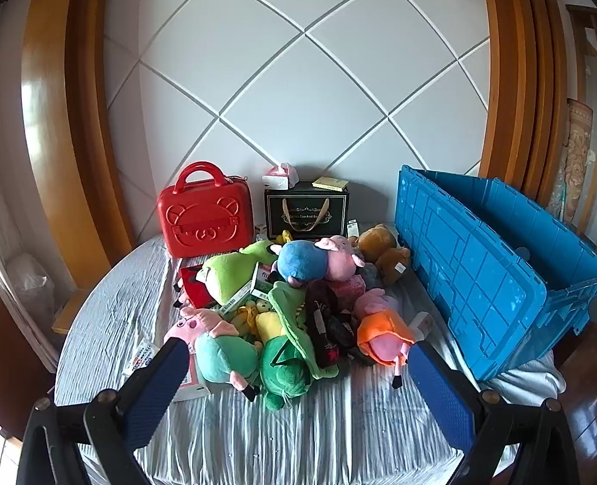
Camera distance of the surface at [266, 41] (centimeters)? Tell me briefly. I'd estimate 66.0 cm.
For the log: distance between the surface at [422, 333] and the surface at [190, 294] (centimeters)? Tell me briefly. I'd say 54.6 cm.
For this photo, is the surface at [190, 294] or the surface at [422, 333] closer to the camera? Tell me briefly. That would be the surface at [422, 333].
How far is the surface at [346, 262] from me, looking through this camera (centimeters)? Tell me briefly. Somewhere near 54.5 cm.
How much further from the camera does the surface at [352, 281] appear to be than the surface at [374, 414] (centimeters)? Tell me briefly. by 16.2 cm
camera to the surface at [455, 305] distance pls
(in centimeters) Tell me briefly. About 50.9 cm.
